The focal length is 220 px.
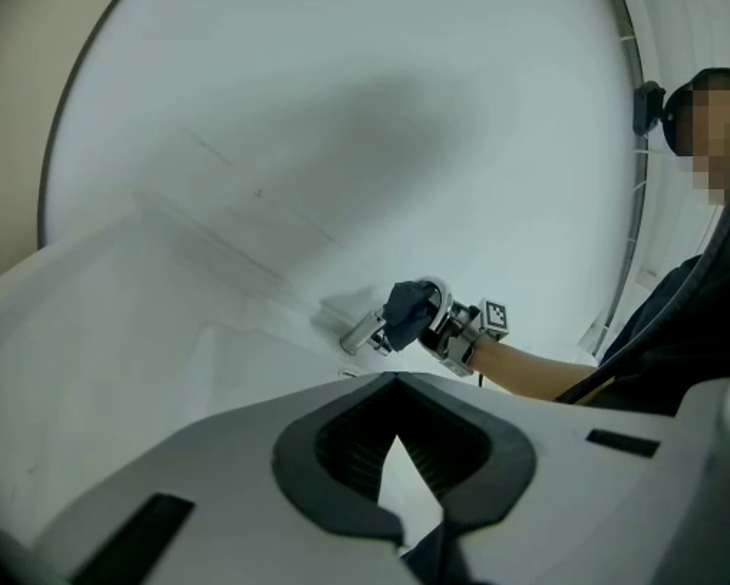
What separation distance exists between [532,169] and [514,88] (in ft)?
0.812

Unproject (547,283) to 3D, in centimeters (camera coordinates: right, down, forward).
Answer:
(83.0, -2.4, 79.0)

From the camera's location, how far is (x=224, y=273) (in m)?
0.376

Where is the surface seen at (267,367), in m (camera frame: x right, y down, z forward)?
(-0.170, 0.132, 0.364)

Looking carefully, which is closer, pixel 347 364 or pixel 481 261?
pixel 347 364

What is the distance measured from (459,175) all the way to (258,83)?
0.444 metres

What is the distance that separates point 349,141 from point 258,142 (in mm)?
157

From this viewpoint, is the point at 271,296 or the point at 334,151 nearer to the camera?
the point at 334,151

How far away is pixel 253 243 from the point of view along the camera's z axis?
0.390 metres

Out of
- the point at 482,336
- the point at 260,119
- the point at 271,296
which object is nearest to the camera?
the point at 260,119

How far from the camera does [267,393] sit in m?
0.350

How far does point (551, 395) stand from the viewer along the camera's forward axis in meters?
0.275

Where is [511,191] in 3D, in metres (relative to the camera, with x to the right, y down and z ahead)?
(0.411, -0.283, 0.486)

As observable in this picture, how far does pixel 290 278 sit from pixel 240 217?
0.515 feet

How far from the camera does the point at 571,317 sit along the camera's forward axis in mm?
1132

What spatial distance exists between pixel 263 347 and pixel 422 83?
58.0 cm

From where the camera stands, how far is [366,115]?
31.7 centimetres

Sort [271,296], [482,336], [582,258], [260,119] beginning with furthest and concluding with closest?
[582,258], [271,296], [482,336], [260,119]

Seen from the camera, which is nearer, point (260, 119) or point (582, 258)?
point (260, 119)

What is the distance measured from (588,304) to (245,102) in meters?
2.218

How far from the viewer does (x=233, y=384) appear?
0.305 m

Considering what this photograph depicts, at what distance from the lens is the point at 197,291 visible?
1.046 ft

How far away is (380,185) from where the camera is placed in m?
0.398
